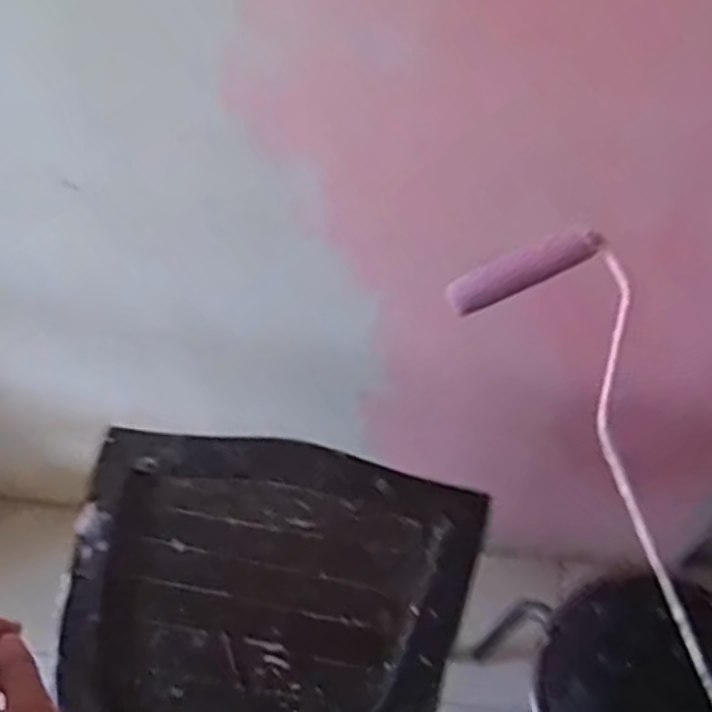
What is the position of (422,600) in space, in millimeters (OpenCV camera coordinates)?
(67, 249, 805)

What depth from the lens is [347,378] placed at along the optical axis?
3.789 feet

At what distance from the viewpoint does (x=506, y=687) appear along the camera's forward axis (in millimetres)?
1396

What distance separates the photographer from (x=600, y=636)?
103.5 cm

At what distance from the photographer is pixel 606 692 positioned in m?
0.998

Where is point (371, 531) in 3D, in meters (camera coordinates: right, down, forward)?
(0.017, 0.188, 0.853)

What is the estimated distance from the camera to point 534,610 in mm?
1109

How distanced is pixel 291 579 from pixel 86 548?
0.224 metres

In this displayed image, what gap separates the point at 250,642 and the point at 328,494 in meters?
0.174

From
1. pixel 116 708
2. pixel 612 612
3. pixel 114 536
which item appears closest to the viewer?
pixel 116 708

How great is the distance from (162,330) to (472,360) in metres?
0.436

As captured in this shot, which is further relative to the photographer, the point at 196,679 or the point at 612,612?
the point at 612,612

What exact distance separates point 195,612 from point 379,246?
0.452m

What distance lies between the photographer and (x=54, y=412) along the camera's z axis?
4.475ft

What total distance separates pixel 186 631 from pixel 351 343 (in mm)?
436

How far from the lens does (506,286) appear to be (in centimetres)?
61.1

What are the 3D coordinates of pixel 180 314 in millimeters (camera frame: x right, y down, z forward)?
(-238, -56, 1099)

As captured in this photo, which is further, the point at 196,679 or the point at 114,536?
the point at 114,536

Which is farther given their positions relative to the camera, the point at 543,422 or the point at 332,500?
the point at 543,422

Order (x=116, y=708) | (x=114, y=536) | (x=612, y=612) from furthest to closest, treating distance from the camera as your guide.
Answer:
(x=612, y=612) > (x=114, y=536) > (x=116, y=708)

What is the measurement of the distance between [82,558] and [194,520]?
0.401ft

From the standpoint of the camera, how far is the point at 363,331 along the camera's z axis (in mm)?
1051

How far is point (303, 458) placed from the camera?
894 mm
